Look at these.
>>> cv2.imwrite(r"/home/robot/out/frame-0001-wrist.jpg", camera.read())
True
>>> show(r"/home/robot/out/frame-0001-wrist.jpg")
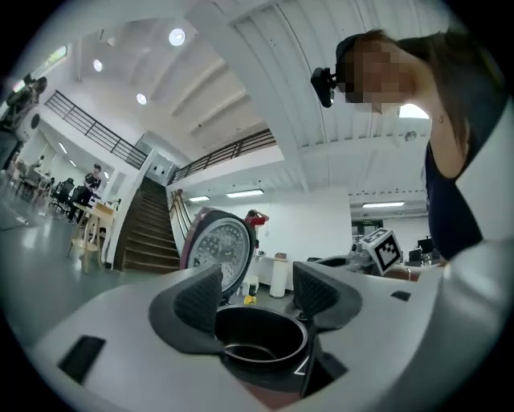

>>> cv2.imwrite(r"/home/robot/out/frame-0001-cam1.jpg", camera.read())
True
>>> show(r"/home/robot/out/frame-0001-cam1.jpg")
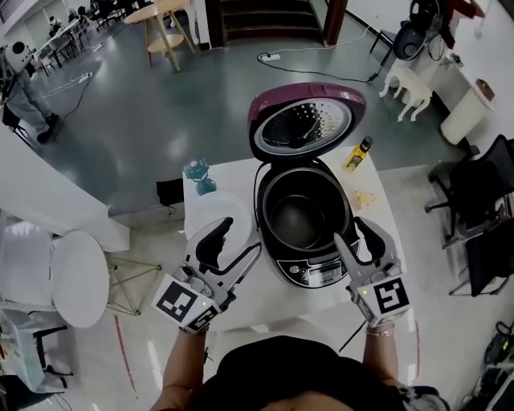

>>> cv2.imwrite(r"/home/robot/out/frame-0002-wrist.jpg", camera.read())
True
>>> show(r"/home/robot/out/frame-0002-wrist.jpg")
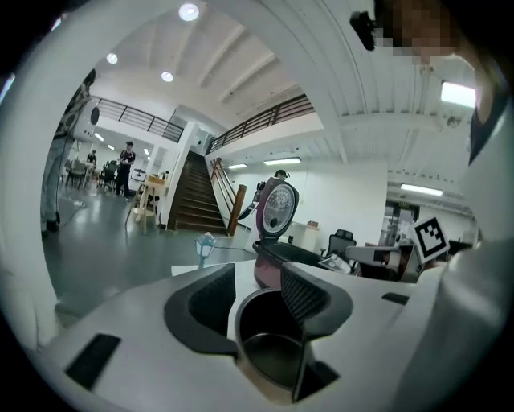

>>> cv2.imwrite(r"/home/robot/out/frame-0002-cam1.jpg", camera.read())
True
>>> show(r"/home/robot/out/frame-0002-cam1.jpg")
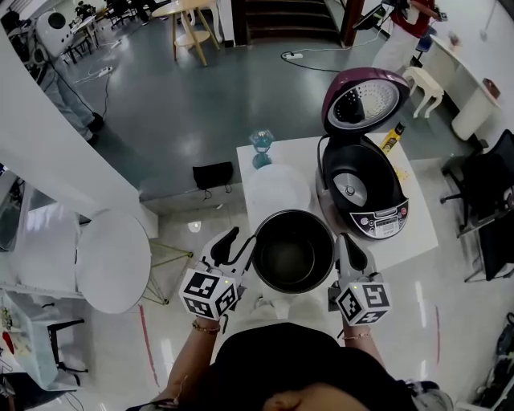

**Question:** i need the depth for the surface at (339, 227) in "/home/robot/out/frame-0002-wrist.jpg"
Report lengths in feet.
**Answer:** 7.8

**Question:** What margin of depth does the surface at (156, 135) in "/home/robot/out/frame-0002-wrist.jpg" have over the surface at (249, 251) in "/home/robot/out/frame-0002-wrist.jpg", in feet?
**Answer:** 4.1

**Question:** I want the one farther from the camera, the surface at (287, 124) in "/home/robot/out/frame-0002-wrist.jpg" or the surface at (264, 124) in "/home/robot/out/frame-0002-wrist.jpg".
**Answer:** surface at (264, 124) in "/home/robot/out/frame-0002-wrist.jpg"

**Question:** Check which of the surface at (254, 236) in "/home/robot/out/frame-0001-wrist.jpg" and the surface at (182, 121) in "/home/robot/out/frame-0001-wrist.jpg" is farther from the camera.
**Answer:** surface at (182, 121) in "/home/robot/out/frame-0001-wrist.jpg"

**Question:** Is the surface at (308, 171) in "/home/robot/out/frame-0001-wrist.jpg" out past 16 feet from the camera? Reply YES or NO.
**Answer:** NO

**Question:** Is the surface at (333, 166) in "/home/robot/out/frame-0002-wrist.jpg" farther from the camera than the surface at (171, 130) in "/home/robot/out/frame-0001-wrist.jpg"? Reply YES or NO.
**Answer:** NO

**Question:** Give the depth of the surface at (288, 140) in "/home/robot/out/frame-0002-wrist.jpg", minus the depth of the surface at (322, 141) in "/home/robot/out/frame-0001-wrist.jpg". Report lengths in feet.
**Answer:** 2.0

